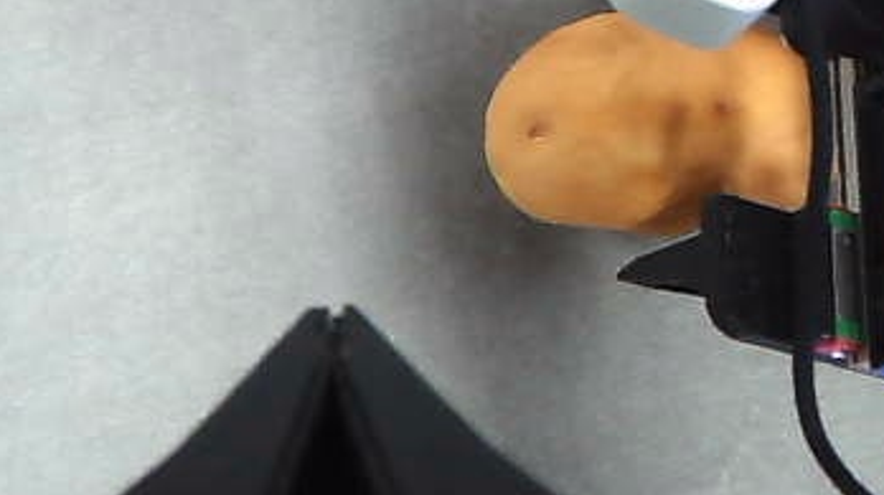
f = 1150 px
| the potato at 616,125 approach depth from the fingertips (centimeters) | 16 |
| the potato at 616,125 sideways correction (centimeters; use signs: + is right) | 7 |
